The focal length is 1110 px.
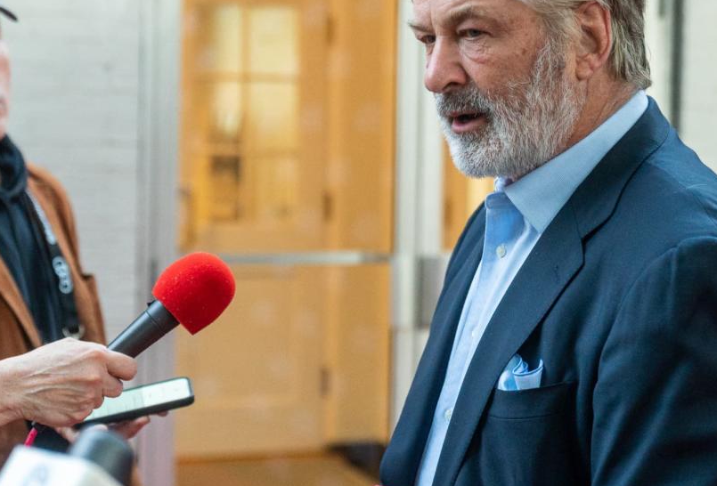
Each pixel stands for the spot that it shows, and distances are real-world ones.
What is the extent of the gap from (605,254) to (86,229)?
104 inches

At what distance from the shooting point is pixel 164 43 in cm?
375

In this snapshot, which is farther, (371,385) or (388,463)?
(371,385)

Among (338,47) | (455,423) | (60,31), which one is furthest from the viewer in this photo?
(338,47)

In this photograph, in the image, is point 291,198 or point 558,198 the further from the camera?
point 291,198

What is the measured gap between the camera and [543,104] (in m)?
1.45

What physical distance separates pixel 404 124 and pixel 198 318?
8.37 ft

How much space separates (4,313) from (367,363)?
4.35 metres

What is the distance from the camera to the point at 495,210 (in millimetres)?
1564

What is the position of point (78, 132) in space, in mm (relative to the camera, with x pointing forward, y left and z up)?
(3662, 921, 366)

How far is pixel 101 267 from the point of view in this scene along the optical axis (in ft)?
12.1

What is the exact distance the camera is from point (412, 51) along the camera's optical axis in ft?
13.1

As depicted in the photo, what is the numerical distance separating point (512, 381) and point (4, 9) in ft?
5.24

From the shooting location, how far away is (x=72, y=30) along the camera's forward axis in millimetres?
3622

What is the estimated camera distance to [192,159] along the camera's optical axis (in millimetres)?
6143

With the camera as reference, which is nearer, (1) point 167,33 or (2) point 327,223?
(1) point 167,33

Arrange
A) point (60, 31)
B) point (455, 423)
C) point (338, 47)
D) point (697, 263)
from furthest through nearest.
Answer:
point (338, 47)
point (60, 31)
point (455, 423)
point (697, 263)

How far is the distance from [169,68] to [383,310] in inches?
104

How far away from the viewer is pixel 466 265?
1.72m

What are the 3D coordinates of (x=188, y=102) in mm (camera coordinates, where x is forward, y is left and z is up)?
(6018, 923, 761)

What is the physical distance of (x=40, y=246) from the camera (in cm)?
231

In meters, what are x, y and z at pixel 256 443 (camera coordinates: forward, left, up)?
(6.37, 0.58, -1.14)

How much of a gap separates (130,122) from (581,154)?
2507mm
